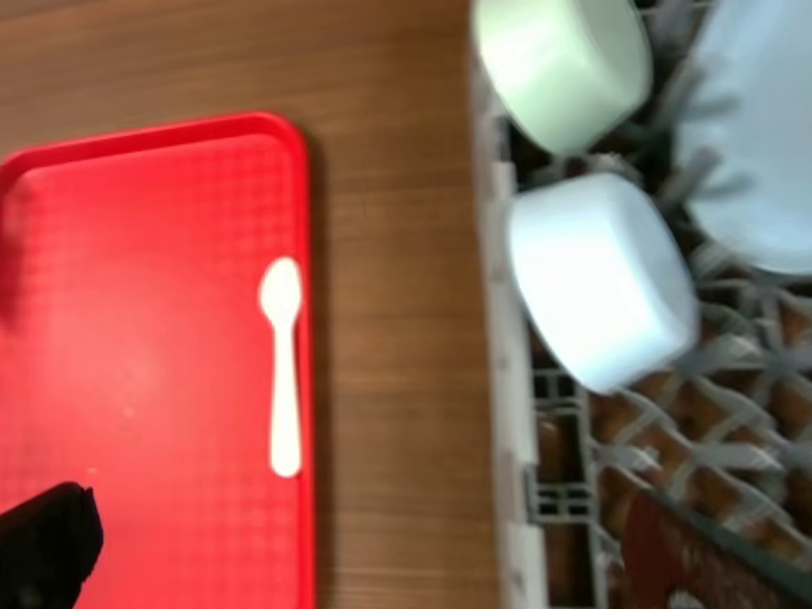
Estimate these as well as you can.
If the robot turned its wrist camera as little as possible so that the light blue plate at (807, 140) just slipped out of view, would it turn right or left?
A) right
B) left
B)
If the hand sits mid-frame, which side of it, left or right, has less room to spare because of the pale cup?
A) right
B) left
A)
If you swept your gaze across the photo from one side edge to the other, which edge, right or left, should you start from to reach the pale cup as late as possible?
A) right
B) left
B)
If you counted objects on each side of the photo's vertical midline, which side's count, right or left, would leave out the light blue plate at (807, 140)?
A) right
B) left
B)
